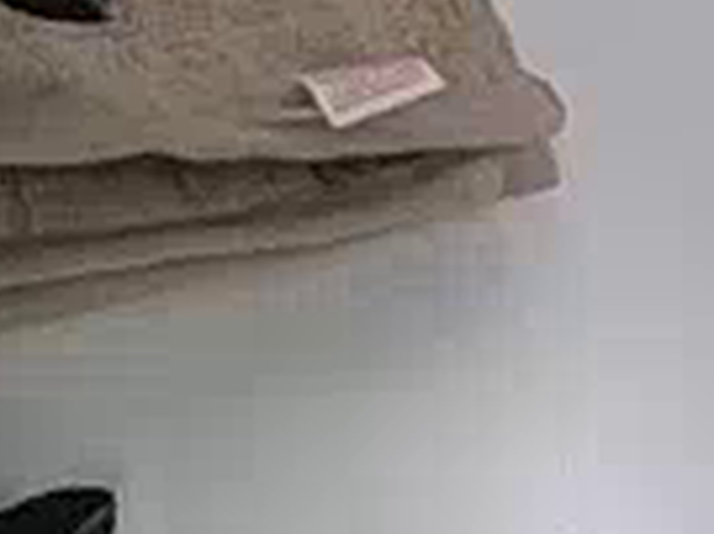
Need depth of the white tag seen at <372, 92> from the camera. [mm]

The estimated depth of the white tag seen at <372, 92> from the camera is 247 mm.

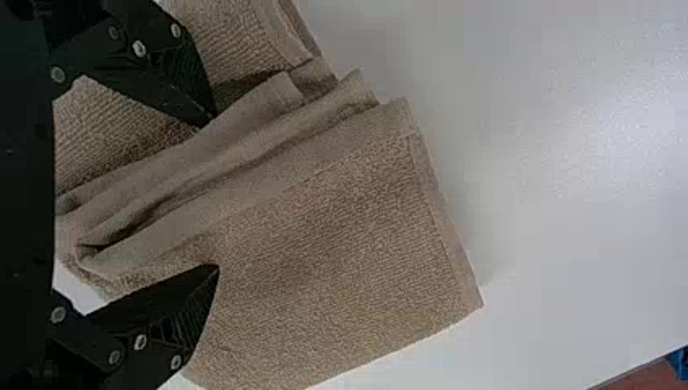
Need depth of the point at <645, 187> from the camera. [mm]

The estimated depth of the point at <645, 187> from the camera is 230 mm.

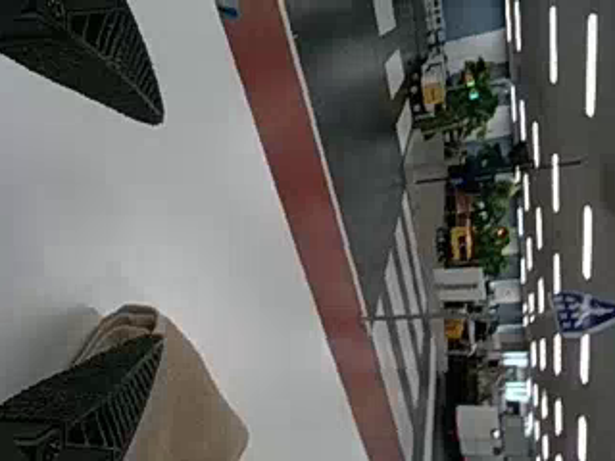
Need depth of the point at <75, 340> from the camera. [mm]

The estimated depth of the point at <75, 340> from the camera is 295 mm.

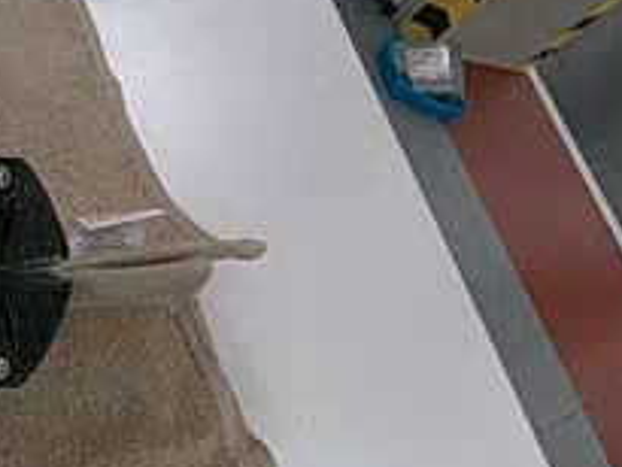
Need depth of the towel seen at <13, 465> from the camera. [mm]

The estimated depth of the towel seen at <13, 465> from the camera is 210 mm.

